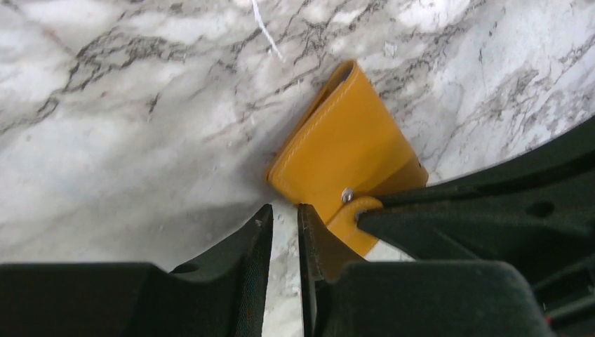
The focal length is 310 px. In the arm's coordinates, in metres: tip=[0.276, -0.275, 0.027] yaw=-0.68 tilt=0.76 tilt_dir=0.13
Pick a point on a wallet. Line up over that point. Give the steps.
Wallet: pixel (346, 161)
Spot straight below the gripper: (270, 198)
Offset right in the picture ≈ 0.034 m
Offset up in the picture ≈ 0.020 m
Picture right, in the arm's axes = (cos(yaw), sin(yaw)) = (cos(-0.68), sin(-0.68)) = (0.778, -0.629)
Picture up, in the arm's axes = (-sin(yaw), cos(yaw)) = (0.629, 0.778)
Move = offset right × picture right + offset up × picture up = 0.034 × (0.778, -0.629) + 0.020 × (0.629, 0.778) = (0.039, -0.006) m
New position = tip + move = (0.276, -0.275) + (0.039, -0.006) = (0.315, -0.281) m
Length of the move = √(0.039² + (-0.006)²) = 0.039 m
Lined up before the move (within 0.02 m)? 0.039 ≥ 0.02, so no
